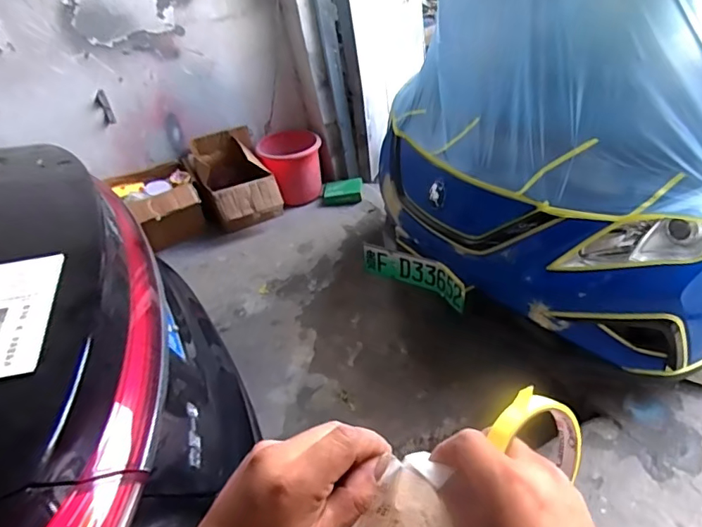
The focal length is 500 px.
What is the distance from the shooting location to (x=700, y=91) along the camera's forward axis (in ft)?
4.08

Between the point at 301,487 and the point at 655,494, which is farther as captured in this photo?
the point at 655,494

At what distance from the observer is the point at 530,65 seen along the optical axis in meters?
1.43

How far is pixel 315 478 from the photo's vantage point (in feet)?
0.88

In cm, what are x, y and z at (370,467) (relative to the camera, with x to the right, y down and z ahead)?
(1.2, 12.1, 29.5)

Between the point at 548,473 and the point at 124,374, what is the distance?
2.279 ft

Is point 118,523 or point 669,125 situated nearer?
point 118,523

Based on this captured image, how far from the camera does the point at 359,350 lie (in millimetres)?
2098

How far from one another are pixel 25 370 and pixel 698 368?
1.79 m

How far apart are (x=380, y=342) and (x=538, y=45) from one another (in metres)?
1.28

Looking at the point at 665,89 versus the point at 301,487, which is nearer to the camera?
the point at 301,487

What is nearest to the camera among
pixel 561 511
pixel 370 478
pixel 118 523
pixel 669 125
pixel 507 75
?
pixel 561 511

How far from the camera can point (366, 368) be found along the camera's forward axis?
2.01 metres

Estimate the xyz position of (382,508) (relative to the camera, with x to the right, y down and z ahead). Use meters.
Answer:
(0.023, 0.166, 0.334)

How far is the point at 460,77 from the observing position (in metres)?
1.78

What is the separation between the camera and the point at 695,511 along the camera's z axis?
1305 mm

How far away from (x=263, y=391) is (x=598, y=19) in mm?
1625

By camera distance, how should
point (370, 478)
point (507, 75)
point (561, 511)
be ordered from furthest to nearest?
1. point (507, 75)
2. point (370, 478)
3. point (561, 511)

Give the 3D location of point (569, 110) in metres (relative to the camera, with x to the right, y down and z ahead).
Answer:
(0.621, -0.435, 1.347)

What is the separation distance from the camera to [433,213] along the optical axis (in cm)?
178.0

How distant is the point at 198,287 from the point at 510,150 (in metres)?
1.68

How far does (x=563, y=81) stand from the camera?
134.9 centimetres

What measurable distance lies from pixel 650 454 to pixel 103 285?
5.196ft
